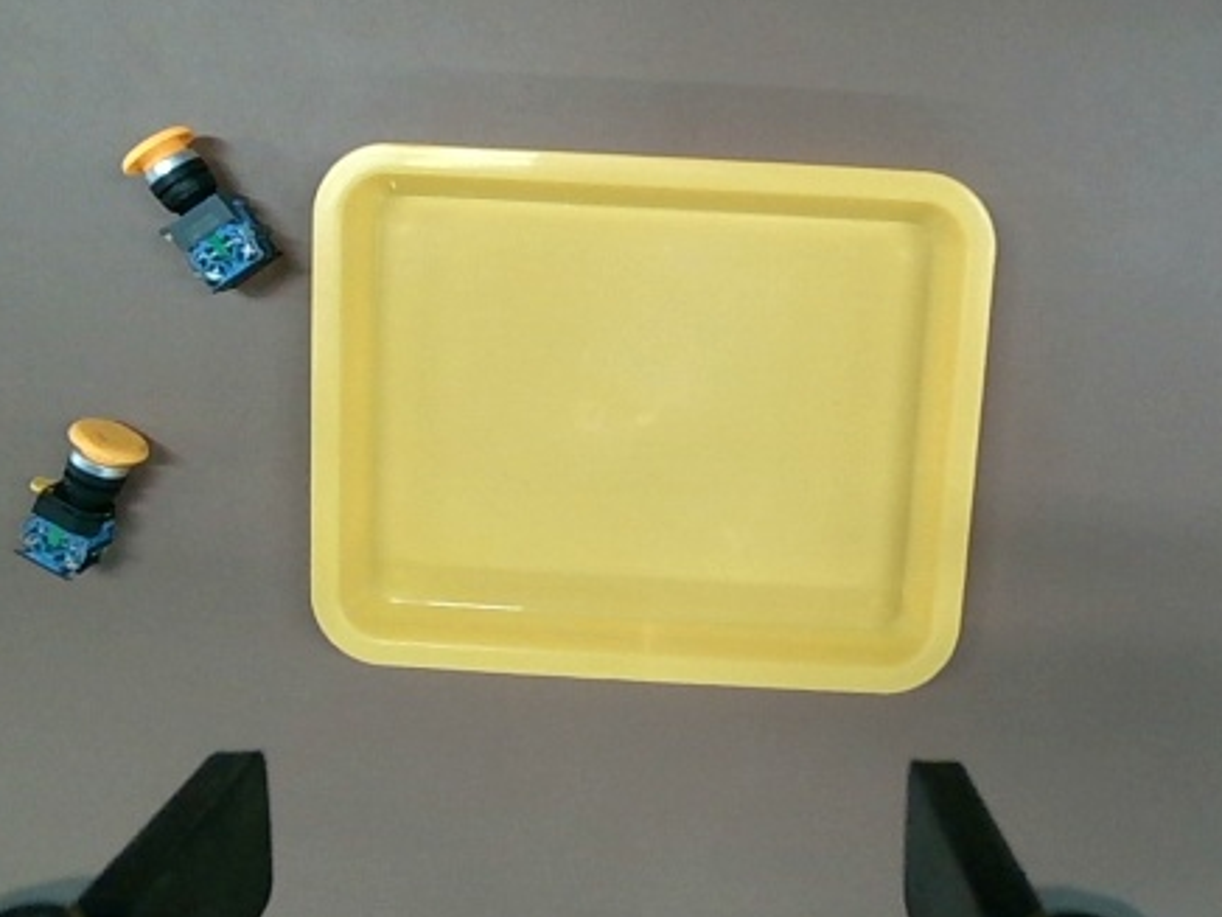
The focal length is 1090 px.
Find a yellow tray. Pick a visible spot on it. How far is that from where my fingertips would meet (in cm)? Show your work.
Where the fingertips would meet: at (599, 786), depth ≈ 16.4 cm
Yellow tray: at (648, 408), depth ≈ 56.7 cm
Forward = object depth − fingertip depth = 56.7 − 16.4 = 40.3 cm
Right of the fingertips ≈ -0.1 cm
Down from the fingertips ≈ -5.1 cm
Distance = √(forward² + right² + down²) = √(40.3² + (-0.1)² + (-5.1)²) = 40.6 cm
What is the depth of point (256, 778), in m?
0.144
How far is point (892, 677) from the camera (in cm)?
55.9
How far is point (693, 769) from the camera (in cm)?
59.1
